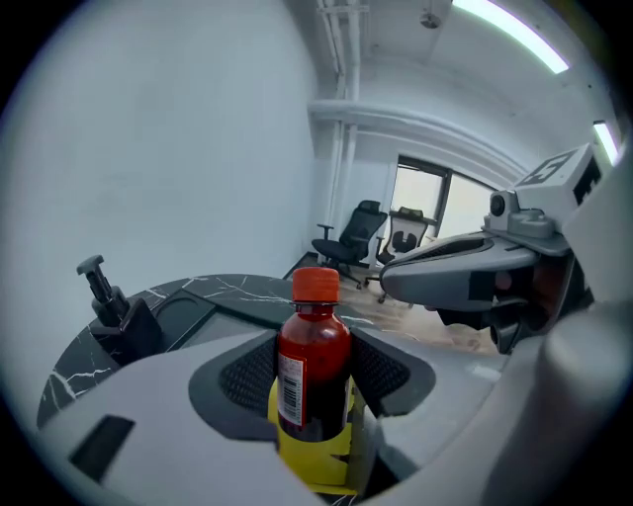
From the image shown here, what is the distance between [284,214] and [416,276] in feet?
4.583

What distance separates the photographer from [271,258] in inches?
51.60

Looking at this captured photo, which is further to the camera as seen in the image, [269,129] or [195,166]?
[269,129]

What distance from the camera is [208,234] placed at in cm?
62.1

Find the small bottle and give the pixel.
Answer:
(314,347)

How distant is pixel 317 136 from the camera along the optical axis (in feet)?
5.675

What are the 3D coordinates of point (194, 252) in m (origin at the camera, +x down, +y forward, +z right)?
(-0.010, 0.560, -0.534)

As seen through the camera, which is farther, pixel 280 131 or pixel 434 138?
pixel 434 138

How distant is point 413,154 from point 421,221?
3.034 ft

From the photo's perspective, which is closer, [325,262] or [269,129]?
[269,129]

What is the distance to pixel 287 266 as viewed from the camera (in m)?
1.716

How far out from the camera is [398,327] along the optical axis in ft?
3.850

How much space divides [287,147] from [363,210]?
1.160 meters

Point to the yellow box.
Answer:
[315, 460]

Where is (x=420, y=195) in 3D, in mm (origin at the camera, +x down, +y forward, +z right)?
(-903, 1902, 1600)

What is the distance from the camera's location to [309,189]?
1875 millimetres

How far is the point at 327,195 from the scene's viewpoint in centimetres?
183.2

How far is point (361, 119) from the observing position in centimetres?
128.8

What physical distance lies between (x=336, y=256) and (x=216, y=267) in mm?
1067
